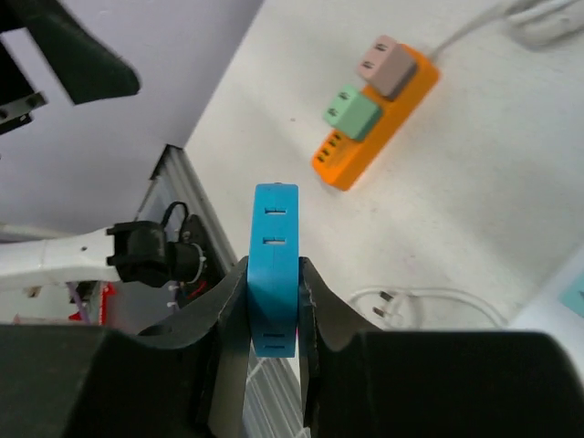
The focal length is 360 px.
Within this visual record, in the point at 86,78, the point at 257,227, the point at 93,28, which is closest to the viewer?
the point at 257,227

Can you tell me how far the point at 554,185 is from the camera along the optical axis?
0.268m

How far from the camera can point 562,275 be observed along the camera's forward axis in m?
0.231

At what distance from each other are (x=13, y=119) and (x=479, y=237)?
35.4 cm

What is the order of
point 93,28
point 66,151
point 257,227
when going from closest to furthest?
point 257,227 < point 93,28 < point 66,151

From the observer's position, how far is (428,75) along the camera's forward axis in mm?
339

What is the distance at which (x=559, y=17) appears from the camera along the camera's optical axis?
0.259 meters

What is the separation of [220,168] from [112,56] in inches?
16.55

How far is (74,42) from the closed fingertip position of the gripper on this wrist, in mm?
181

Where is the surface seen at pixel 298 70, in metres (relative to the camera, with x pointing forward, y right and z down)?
(0.514, 0.009, -0.222)

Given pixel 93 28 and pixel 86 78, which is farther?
pixel 93 28

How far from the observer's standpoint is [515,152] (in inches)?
11.46

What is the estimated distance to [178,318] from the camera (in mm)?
84

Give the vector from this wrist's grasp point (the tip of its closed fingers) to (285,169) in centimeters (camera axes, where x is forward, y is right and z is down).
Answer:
(34.7, -0.4, -9.3)

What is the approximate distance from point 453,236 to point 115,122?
0.662m

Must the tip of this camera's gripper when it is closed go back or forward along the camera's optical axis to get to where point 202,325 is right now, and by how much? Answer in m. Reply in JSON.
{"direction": "back", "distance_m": 0.071}

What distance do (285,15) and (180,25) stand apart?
206 millimetres

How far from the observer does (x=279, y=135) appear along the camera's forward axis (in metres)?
0.520

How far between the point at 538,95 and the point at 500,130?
3.7 cm

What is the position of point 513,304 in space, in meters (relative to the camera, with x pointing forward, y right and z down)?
(0.273, 0.171, 0.062)

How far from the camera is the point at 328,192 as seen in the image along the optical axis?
432 millimetres

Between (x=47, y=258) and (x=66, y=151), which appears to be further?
(x=66, y=151)

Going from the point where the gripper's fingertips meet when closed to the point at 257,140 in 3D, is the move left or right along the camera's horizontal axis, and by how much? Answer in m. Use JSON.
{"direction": "left", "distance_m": 0.048}

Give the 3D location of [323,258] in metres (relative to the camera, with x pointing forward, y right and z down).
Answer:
(0.419, 0.036, 0.040)

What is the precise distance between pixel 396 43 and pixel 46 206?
0.761 m

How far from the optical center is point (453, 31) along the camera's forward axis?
34.9 cm

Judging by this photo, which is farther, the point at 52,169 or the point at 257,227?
the point at 52,169
